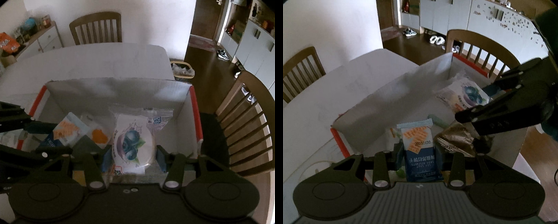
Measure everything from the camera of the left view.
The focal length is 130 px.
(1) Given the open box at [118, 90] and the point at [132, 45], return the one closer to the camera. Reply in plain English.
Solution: Comparing the open box at [118, 90] with the point at [132, 45], the nearer to the camera is the open box at [118, 90].
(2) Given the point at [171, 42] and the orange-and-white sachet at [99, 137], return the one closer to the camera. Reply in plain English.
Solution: Comparing the point at [171, 42] with the orange-and-white sachet at [99, 137], the nearer to the camera is the orange-and-white sachet at [99, 137].
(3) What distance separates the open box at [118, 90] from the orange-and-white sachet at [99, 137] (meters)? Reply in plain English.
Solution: From the open box at [118, 90] to the orange-and-white sachet at [99, 137] it is 0.092 m.
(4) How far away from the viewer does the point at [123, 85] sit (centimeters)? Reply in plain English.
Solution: The point at [123, 85] sits 20.7 cm from the camera.
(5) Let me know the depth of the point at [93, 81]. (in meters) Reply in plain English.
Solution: From where the picture was taken, the point at [93, 81] is about 0.203 m away.
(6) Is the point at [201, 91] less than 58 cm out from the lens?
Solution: No
